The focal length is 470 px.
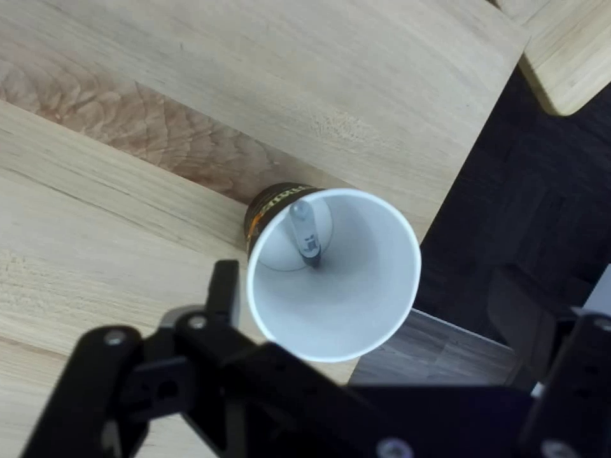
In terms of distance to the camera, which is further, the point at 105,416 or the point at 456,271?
the point at 456,271

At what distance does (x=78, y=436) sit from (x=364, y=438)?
48 millimetres

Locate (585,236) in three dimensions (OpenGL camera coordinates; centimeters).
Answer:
(86.6, -2.3, -150.5)

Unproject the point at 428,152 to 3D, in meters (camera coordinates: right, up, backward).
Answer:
(0.087, 0.055, -0.341)

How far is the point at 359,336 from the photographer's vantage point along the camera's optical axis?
249 mm

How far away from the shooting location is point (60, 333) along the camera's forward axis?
0.989 ft

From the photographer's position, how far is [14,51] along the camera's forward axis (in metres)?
0.254

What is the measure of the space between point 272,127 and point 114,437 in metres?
0.247

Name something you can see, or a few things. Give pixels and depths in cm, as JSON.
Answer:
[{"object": "marker", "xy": [307, 231], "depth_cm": 31.1}]

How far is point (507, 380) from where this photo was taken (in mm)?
1580

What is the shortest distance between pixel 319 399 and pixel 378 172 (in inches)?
10.49

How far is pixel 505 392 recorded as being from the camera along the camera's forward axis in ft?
0.316

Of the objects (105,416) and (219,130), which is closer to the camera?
(105,416)

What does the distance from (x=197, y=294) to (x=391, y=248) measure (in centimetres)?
14.4

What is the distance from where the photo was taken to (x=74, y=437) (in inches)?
3.03

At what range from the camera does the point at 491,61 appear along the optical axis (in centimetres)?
33.6

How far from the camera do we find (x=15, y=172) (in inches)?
10.63

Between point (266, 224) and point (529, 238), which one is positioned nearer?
point (266, 224)
